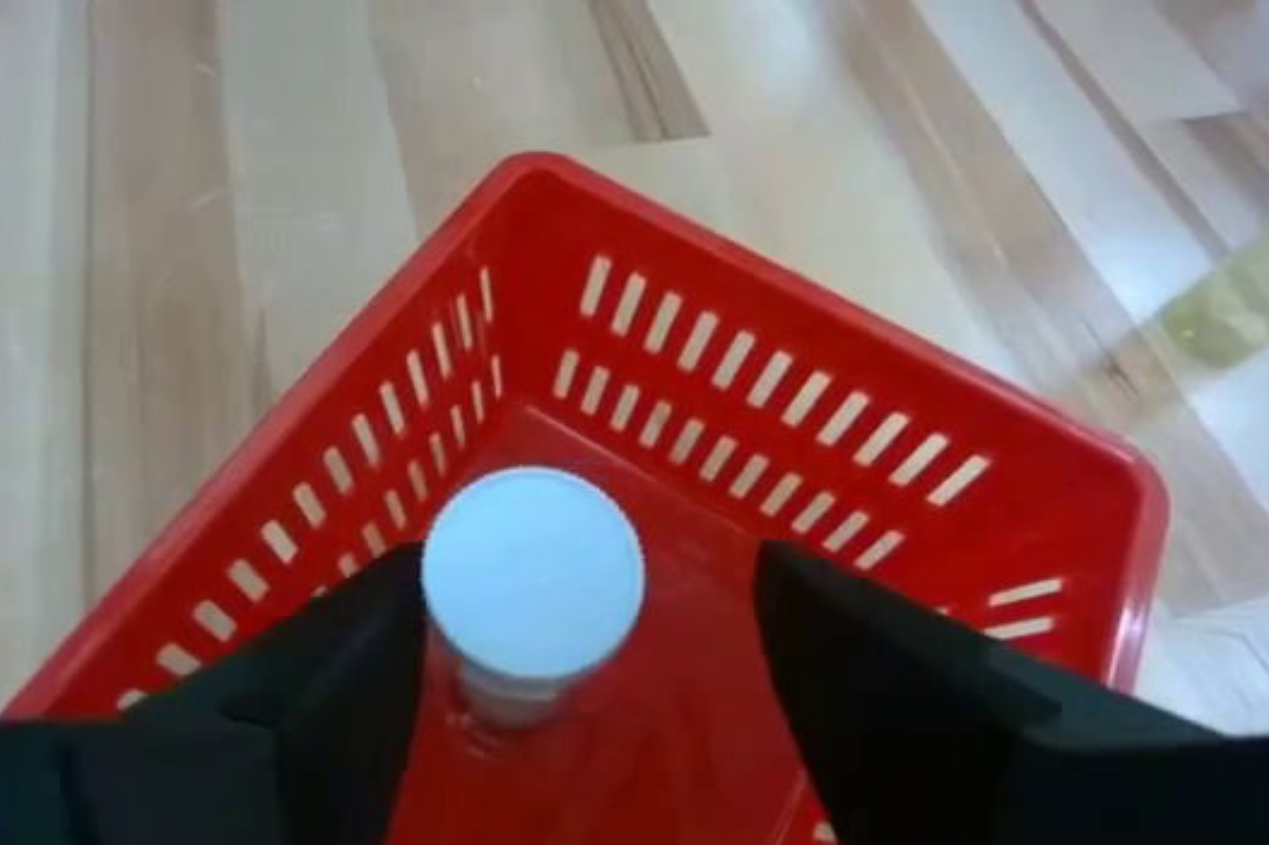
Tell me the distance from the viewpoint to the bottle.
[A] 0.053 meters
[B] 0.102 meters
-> B
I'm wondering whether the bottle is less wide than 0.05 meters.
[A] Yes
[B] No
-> A
